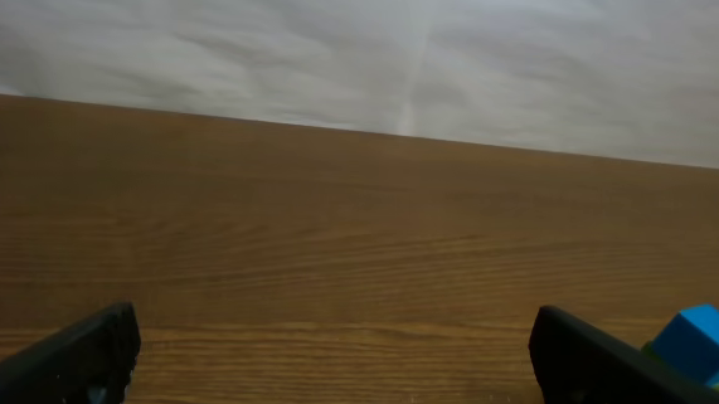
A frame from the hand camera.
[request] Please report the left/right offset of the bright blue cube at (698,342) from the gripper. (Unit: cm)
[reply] Right 19.0 cm
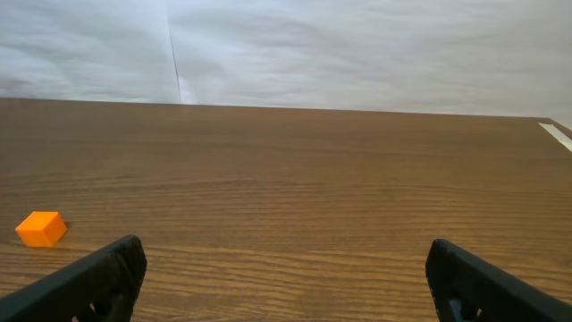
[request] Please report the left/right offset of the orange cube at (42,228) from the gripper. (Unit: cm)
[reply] Left 25.2 cm
